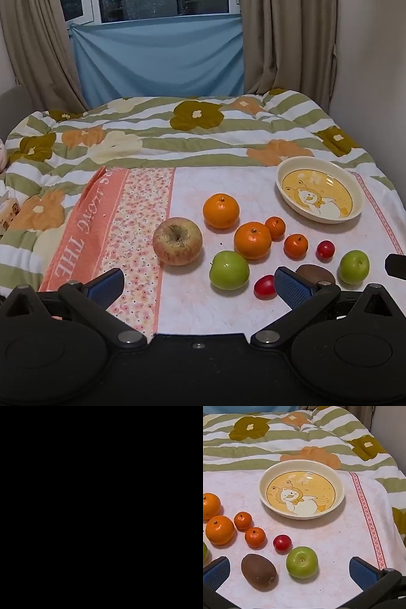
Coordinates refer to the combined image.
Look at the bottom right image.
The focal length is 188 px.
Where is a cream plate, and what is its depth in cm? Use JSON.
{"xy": [302, 488], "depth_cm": 45.0}
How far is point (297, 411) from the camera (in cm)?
123.5
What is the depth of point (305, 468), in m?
0.489
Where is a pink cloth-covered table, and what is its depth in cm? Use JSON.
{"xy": [335, 535], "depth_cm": 36.8}
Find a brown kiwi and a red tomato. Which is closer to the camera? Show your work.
Brown kiwi: pixel (259, 572), depth ≈ 28.4 cm
Red tomato: pixel (282, 543), depth ≈ 33.2 cm
Comparison: 28.4 < 33.2
Closer: brown kiwi
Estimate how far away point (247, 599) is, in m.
0.284
